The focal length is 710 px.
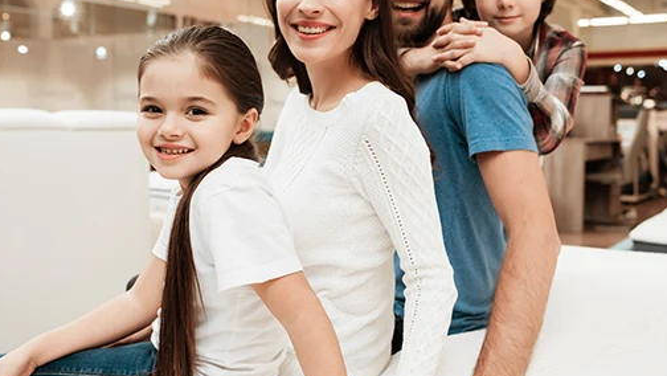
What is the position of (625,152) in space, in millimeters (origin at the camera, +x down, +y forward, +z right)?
(-378, 7502, 3142)

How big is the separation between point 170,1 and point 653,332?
7415mm

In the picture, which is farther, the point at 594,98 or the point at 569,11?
the point at 569,11

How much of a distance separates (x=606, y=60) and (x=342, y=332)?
14107 millimetres

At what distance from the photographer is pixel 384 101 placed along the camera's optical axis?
102 cm

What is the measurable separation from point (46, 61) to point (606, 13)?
10521 millimetres

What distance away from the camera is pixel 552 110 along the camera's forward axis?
1.41 m

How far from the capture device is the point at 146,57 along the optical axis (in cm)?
95

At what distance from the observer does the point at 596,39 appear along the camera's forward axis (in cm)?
1360

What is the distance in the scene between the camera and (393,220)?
1.01 meters

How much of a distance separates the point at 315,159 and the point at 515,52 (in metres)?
0.47

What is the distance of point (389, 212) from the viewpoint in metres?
1.01

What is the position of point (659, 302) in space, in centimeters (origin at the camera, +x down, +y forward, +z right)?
(25, 155, 72)

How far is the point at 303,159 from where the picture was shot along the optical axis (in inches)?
42.9

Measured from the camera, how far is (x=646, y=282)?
1725 mm

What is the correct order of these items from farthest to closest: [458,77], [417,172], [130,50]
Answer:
[130,50]
[458,77]
[417,172]

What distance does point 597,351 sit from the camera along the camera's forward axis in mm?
1239

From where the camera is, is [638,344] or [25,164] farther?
[25,164]

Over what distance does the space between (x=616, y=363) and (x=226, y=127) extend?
29.9 inches

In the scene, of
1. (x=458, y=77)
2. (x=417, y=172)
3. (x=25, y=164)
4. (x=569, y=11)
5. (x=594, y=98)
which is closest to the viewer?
(x=417, y=172)

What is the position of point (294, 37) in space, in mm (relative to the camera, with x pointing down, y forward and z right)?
(-224, 1046, -58)

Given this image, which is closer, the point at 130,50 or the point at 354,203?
the point at 354,203

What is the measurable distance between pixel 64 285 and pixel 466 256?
1487 millimetres
